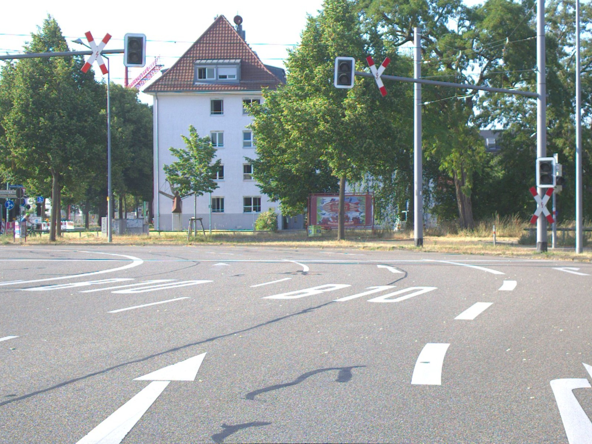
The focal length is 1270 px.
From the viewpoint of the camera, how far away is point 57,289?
21488 millimetres

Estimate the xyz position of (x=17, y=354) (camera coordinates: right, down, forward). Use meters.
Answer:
(-2.74, 1.29, 12.48)

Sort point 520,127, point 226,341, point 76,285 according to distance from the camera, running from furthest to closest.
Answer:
point 520,127 → point 76,285 → point 226,341

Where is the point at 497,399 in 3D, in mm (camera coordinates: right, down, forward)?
(1605, 1402, 10115)

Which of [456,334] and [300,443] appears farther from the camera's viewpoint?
[456,334]

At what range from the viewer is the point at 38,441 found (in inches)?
320

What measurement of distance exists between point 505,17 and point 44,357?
4797cm

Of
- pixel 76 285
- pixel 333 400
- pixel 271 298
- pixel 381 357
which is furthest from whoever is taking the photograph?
pixel 76 285

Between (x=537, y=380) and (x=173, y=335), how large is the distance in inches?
195

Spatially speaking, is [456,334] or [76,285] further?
[76,285]

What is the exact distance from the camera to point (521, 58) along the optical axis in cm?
5841

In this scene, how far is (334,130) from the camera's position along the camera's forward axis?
53656 mm

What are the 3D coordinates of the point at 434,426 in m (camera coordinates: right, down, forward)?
(0.97, 1.41, 8.81)

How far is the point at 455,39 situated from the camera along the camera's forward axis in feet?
191

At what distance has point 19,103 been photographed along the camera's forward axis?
2644 inches

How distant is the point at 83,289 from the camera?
852 inches

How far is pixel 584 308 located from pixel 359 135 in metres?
36.6

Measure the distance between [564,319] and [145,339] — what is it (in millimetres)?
5990

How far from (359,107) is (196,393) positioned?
1721 inches

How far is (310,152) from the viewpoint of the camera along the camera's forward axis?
58.0m

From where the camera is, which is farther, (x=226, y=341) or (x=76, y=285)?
(x=76, y=285)

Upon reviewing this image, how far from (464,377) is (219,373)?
2183 mm

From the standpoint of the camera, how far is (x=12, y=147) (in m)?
68.1
